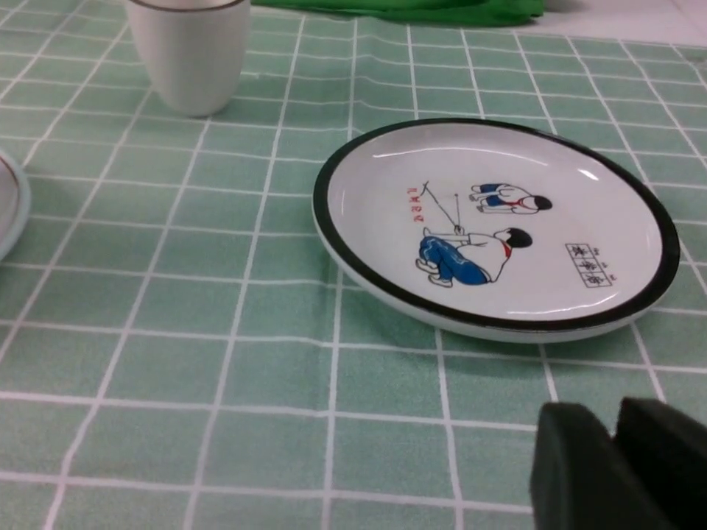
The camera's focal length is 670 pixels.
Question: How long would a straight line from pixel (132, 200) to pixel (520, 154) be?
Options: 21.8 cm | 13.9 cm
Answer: 21.8 cm

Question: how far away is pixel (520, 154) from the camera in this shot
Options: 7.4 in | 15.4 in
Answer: 15.4 in

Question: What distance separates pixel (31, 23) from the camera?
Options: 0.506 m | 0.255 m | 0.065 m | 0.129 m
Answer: 0.506 m

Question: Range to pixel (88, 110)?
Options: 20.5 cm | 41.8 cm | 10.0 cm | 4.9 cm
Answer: 41.8 cm

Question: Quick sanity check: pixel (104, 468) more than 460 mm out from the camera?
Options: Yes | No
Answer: No

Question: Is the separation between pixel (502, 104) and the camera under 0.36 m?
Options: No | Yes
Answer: No

